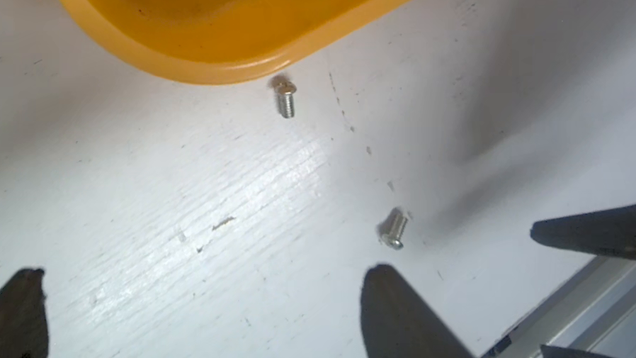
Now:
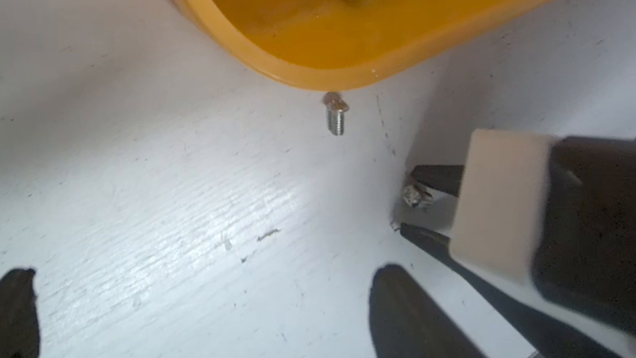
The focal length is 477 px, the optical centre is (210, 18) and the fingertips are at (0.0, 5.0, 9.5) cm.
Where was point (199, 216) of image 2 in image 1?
[149, 211]
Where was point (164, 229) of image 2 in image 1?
[114, 227]
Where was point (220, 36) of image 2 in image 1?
[105, 40]
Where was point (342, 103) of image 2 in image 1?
[290, 86]
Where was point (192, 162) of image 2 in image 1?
[138, 159]
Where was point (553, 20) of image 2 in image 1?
out of view
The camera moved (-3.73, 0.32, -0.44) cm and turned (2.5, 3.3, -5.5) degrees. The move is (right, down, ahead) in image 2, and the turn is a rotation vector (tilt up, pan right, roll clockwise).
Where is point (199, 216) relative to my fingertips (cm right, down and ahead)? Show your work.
Same point in image 1: (149, 211)
Lens distortion: small
Corrected for the turn = (149, 211) rotated by (-2.5, -3.3, 5.5) degrees = (100, 229)
Parallax in x = 100 - 199 = -99 px
Pixels from centre = 100 - 210 = -110 px
Depth = (focal length * move right - pixels from centre * move ahead) / parallax = (477 * (-3.73) - (-110) * (-0.44)) / (-99) = (-1779.21 - 48.4) / (-99) = -1827.61 / (-99) = 18.5 cm
Right of the camera ~ -0.4 cm
Down from the camera ~ 7.2 cm
From the fingertips = (right, down, depth) - fingertips = (-0.4, 7.2, 18.5) - (0.0, 5.0, 9.5) = (-0.4, 2.2, 9.0) cm
Between the fingers? no
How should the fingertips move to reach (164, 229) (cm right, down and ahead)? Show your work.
Same point in image 1: (114, 227)
Lens distortion: small
Corrected for the turn = (114, 227) rotated by (-2.5, -3.3, 5.5) degrees = (61, 244)
Parallax in x = 61 - 164 = -103 px
Pixels from centre = 61 - 210 = -149 px
Depth = (focal length * move right - pixels from centre * move ahead) / parallax = (477 * (-3.73) - (-149) * (-0.44)) / (-103) = (-1779.21 - 65.56) / (-103) = -1844.77 / (-103) = 17.9 cm
Right of the camera ~ -1.7 cm
Down from the camera ~ 7.4 cm
From the fingertips = (right, down, depth) - fingertips = (-1.7, 7.4, 17.9) - (0.0, 5.0, 9.5) = (-1.7, 2.4, 8.4) cm
Between the fingers? no
